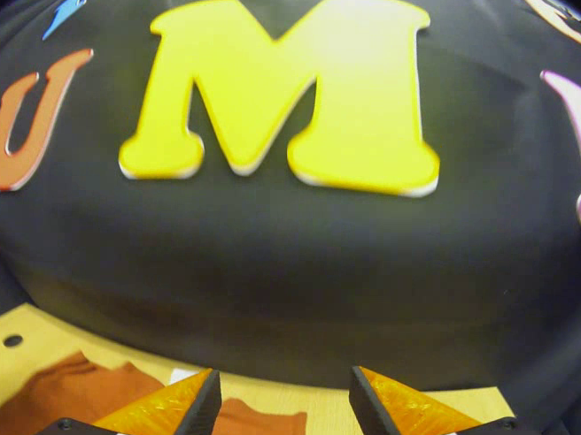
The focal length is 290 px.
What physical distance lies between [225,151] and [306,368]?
35.5 cm

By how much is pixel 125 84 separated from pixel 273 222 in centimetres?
31.9

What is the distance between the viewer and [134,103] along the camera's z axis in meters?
0.316

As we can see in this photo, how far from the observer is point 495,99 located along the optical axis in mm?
253

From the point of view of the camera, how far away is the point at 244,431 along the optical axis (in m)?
0.266

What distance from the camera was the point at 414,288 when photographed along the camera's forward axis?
30.3 centimetres

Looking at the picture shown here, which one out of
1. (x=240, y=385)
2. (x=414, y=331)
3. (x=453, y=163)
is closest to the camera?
(x=453, y=163)

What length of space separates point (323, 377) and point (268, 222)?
28.3 centimetres

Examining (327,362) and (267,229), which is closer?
(267,229)

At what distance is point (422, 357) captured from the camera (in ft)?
1.087

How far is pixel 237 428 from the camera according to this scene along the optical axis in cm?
27.1

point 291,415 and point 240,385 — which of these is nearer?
point 291,415

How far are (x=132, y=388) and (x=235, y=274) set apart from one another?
0.925ft

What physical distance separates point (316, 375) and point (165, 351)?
263 millimetres

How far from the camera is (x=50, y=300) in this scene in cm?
40.4

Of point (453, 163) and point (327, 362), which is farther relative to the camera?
point (327, 362)

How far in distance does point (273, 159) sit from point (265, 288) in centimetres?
17.0

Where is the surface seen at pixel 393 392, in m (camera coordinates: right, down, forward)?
(0.048, 0.087, 0.098)

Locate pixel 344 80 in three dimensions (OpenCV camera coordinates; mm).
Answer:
(58, -172, 275)

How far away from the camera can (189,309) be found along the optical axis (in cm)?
35.7

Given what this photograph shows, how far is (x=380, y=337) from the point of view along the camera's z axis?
33.0 cm

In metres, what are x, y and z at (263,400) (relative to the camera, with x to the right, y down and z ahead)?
(-0.040, 0.306, 0.339)

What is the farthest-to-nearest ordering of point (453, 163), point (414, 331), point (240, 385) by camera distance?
point (240, 385)
point (414, 331)
point (453, 163)
